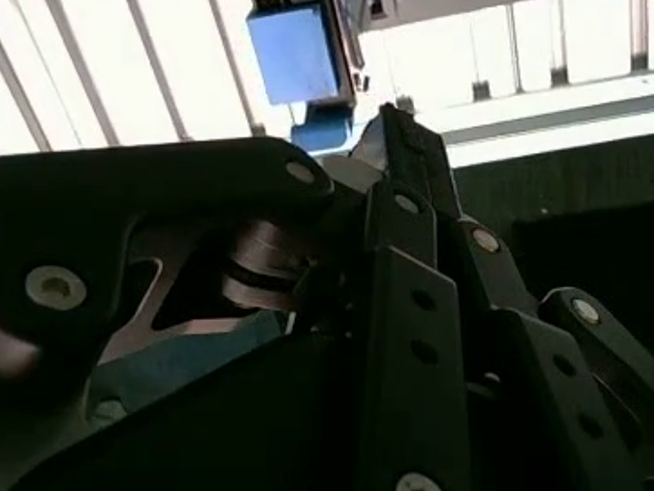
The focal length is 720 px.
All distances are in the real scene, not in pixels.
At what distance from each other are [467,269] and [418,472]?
54 mm

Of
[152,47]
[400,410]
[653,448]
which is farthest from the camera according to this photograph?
[152,47]

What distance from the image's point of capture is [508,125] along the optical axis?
374mm

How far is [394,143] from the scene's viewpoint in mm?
153

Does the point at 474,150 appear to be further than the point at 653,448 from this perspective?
Yes

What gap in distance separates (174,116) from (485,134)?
0.167 m

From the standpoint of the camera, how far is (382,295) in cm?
9.3

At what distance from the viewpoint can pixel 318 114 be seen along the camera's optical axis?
204 millimetres

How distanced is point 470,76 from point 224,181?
278 millimetres

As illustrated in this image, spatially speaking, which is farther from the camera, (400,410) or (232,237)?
(232,237)

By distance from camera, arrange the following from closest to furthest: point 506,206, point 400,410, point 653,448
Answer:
point 400,410, point 653,448, point 506,206

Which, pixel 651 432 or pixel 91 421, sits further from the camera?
pixel 651 432

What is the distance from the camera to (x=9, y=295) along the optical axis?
0.075m

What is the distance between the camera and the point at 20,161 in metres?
0.091

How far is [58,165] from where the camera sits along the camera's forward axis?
3.68 inches

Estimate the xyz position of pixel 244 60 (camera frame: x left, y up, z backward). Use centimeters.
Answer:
(4.2, 9.5, -36.2)

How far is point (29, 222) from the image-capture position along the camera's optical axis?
3.29 inches

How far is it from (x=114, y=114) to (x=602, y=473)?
35.1 centimetres

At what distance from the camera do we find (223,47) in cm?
35.9

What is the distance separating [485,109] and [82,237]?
31.1cm

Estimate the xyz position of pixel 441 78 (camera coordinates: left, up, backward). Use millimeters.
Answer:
(-59, 85, -360)

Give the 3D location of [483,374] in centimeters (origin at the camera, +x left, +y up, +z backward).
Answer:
(-2.3, -1.9, -10.5)

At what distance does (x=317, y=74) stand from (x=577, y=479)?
0.466 ft
